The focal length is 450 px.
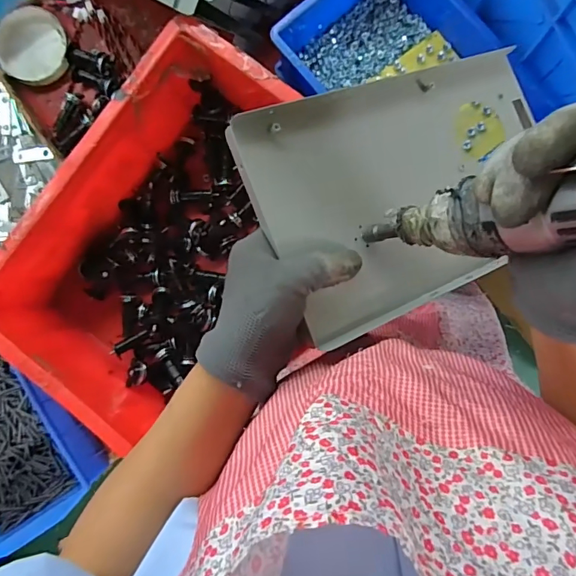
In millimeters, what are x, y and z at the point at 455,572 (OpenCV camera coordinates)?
(57, 95, 157)

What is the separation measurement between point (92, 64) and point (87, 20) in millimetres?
74

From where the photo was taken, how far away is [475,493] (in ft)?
0.61

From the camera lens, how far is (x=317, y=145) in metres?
0.33

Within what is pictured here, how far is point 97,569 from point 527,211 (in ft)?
1.04

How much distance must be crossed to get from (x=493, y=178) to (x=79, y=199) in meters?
0.46

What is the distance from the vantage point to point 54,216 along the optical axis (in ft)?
1.62

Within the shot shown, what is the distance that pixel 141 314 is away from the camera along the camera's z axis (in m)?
0.59

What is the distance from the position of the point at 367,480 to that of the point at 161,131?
0.51 meters

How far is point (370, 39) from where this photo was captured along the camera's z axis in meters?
0.57

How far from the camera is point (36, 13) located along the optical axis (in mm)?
614

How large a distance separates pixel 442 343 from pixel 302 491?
31.0 centimetres

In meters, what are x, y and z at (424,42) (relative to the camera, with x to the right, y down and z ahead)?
(0.173, -0.311, 0.554)

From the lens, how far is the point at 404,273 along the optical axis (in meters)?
0.35

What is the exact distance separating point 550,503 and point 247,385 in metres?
0.17

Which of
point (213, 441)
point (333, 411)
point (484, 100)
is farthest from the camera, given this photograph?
point (484, 100)

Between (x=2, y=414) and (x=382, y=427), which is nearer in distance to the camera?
(x=382, y=427)

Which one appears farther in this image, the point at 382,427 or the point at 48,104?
the point at 48,104

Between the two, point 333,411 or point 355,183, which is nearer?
point 333,411

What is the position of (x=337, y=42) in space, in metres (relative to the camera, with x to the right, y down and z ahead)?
(0.065, -0.321, 0.573)

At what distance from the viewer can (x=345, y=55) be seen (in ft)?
1.88

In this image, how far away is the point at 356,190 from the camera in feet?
1.10

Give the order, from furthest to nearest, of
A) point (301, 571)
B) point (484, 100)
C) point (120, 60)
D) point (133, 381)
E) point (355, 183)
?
point (120, 60) → point (133, 381) → point (484, 100) → point (355, 183) → point (301, 571)
